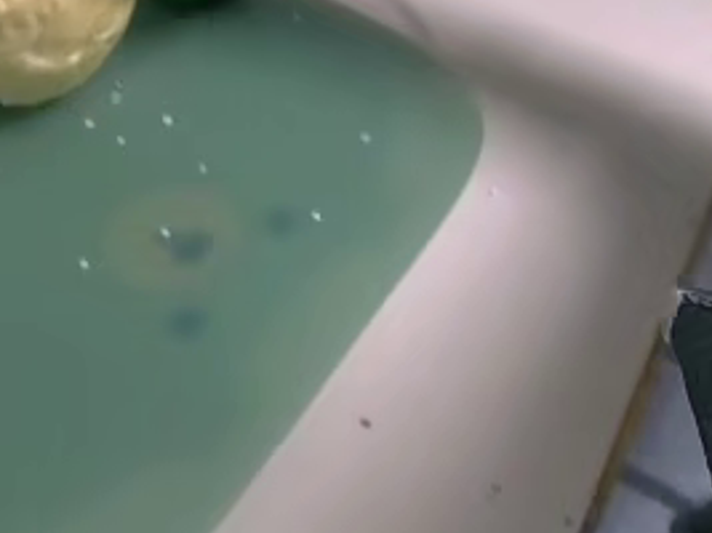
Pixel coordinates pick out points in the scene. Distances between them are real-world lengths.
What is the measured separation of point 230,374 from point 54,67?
0.342 feet

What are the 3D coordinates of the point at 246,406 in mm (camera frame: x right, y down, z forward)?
(-28, 35, 266)

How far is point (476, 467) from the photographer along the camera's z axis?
27.4 centimetres

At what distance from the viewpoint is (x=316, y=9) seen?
412 mm

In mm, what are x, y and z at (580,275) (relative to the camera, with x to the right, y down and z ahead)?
(68, 3, 339)

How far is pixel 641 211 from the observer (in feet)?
1.22

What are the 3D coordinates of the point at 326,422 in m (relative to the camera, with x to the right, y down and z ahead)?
(-0.008, 0.040, 0.271)

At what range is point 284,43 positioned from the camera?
1.274ft

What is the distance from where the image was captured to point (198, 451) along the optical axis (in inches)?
9.92

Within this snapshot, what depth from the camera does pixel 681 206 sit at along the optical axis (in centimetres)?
38.0

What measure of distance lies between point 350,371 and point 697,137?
200mm

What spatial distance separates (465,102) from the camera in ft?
1.28

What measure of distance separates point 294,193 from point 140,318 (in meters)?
0.07

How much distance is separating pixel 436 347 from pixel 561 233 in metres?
0.08

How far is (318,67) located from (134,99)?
0.239 ft

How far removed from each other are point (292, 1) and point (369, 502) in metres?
0.23

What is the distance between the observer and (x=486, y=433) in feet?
0.93

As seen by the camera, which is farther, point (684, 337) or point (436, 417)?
point (436, 417)

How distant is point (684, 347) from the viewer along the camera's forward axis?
105 millimetres
